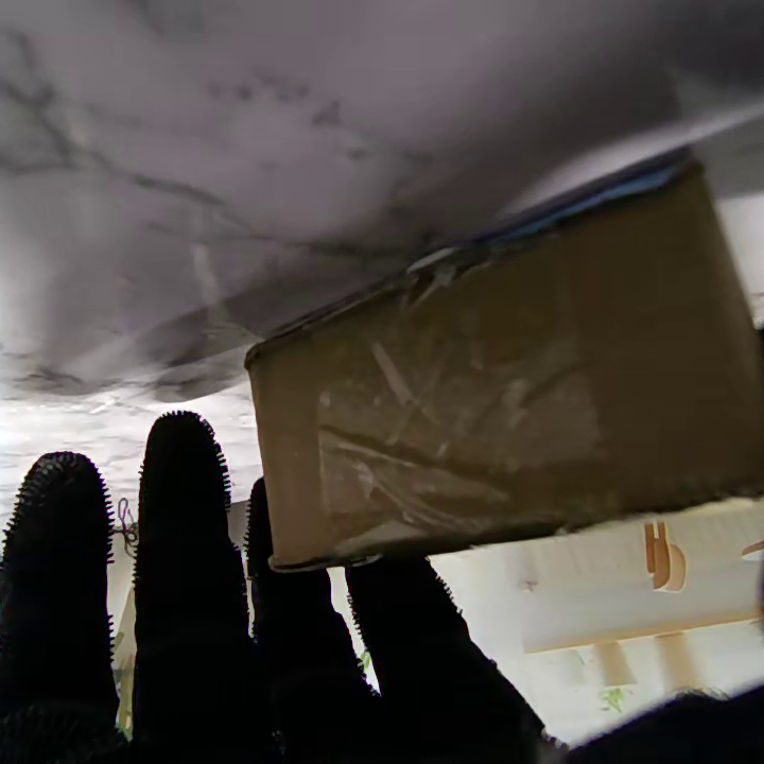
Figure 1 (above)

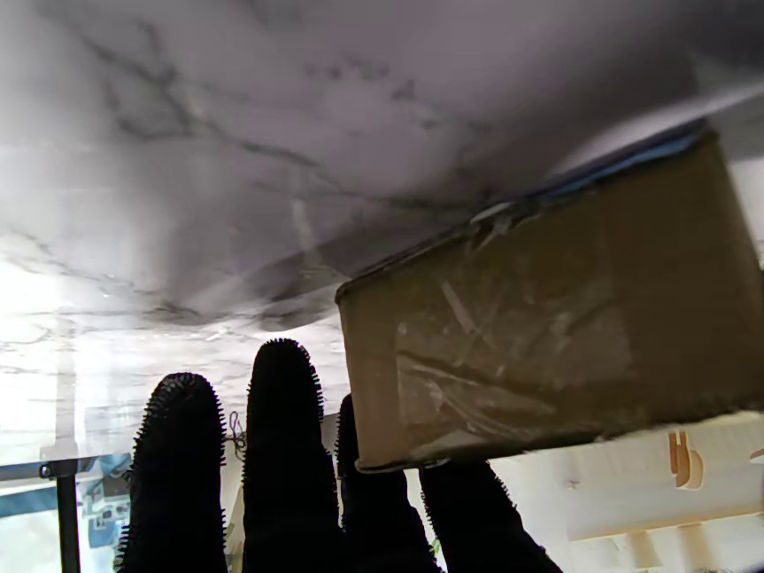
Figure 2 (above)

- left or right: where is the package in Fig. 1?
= right
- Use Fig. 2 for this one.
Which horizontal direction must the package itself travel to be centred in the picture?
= left
